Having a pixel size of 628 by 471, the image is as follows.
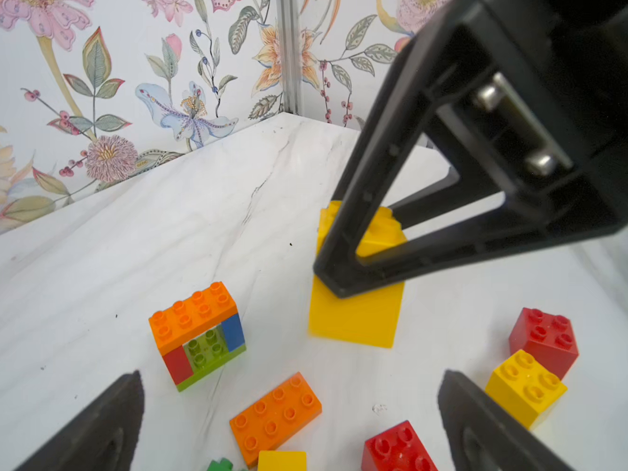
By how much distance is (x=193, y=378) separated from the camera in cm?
26.7

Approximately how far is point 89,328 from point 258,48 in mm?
649

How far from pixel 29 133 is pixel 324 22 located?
23.62 inches

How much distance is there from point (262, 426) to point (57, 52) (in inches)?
21.81

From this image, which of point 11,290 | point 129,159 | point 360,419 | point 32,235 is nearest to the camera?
point 360,419

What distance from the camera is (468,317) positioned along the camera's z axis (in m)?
0.317

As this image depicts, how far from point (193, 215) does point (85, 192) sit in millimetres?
246

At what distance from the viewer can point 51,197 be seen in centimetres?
49.3

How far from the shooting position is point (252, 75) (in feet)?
2.383

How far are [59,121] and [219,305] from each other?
44.7cm

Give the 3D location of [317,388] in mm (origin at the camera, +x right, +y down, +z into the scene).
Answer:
(2, 115, 267)

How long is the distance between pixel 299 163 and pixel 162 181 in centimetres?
24.4

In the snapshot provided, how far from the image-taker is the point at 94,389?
26.5 cm

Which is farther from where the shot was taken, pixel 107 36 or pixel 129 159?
pixel 129 159

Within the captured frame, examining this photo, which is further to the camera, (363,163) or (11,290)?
(11,290)

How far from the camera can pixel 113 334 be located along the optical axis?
0.305 meters

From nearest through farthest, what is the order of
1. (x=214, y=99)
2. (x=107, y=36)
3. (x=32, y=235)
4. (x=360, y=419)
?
1. (x=360, y=419)
2. (x=32, y=235)
3. (x=107, y=36)
4. (x=214, y=99)

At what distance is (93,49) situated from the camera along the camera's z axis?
466 mm

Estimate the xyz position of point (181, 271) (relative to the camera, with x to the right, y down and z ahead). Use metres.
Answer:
(-0.158, 0.038, 0.369)

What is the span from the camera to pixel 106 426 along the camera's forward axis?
0.253ft

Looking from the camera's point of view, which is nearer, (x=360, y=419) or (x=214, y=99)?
(x=360, y=419)

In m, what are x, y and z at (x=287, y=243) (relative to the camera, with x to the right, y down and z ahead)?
(-0.036, 0.008, 0.402)

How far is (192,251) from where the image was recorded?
39.5 centimetres
